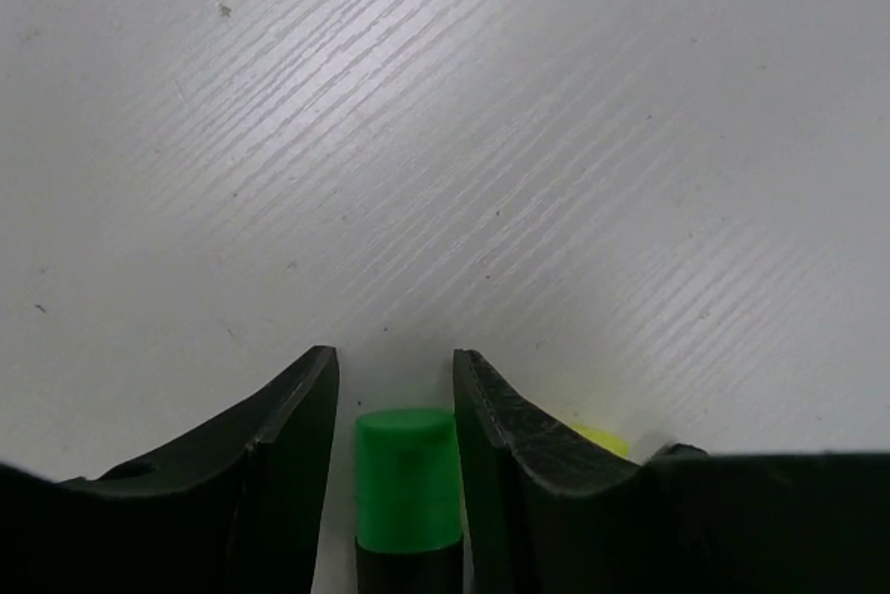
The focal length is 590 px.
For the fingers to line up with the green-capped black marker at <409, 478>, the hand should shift 0.4 centimeters to the right.
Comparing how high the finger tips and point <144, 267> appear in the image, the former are lower.
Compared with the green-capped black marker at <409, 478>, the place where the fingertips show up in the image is higher.
